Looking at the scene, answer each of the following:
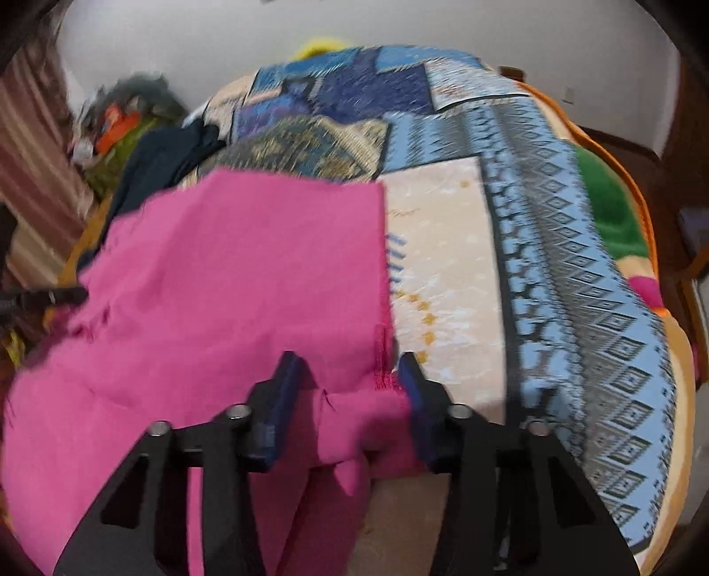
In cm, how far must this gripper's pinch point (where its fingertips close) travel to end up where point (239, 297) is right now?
7.3

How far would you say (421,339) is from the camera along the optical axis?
130 millimetres

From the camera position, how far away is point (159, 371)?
0.114 metres

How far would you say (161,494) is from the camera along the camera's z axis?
4.1 centimetres

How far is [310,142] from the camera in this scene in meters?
0.257

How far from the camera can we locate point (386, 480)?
9.6 centimetres

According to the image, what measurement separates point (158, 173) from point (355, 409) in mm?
418

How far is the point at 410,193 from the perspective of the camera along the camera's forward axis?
0.672ft

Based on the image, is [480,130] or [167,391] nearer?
[167,391]

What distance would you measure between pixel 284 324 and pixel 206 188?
15.0cm

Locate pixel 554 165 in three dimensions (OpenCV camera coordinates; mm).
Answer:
(168, -104, 155)

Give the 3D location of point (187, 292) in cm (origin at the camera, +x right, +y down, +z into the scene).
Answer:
(-9.8, -0.2, 14.8)

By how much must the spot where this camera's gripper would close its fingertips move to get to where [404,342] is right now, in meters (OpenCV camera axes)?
(0.028, -0.013, 0.005)

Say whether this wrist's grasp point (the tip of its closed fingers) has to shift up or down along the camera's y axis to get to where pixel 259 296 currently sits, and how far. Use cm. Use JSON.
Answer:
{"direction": "up", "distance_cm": 3.6}

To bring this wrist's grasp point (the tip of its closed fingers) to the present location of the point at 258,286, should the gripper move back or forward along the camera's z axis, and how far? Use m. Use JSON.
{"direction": "forward", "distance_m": 0.023}

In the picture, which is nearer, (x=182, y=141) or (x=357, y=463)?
(x=357, y=463)

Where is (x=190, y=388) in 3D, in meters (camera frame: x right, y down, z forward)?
(-0.074, 0.045, 0.110)

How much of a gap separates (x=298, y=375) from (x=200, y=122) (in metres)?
0.444

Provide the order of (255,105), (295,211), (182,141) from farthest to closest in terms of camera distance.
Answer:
(255,105) > (182,141) > (295,211)

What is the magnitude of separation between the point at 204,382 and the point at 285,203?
142 millimetres

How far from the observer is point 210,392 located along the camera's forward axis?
10.9cm

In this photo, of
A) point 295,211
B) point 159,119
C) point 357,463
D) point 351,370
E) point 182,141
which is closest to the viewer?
point 357,463

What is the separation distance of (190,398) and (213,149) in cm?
38.7

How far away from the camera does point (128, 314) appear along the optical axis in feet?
0.451

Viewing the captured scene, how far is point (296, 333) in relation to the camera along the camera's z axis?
0.130 m

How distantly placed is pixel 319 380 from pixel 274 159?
0.722 ft
